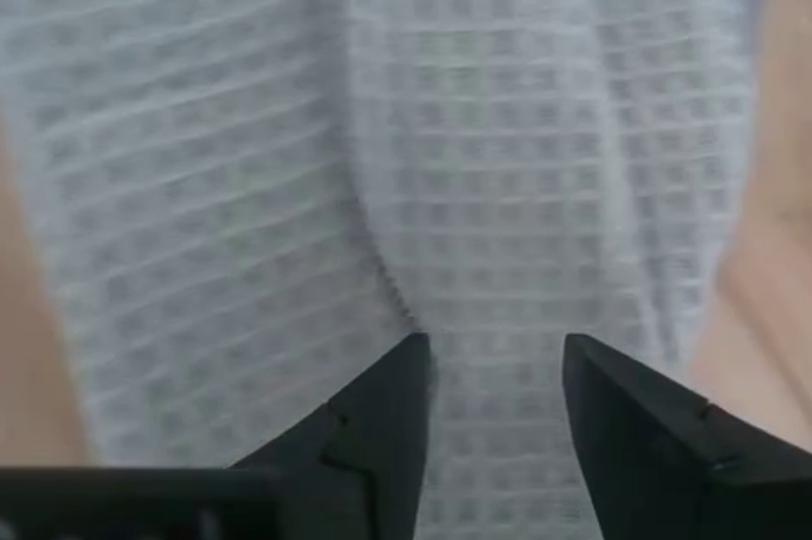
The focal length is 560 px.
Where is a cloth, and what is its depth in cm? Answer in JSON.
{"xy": [362, 142], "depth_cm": 11.7}
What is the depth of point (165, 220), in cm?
11.2
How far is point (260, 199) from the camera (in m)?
0.12
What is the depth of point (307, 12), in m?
0.12
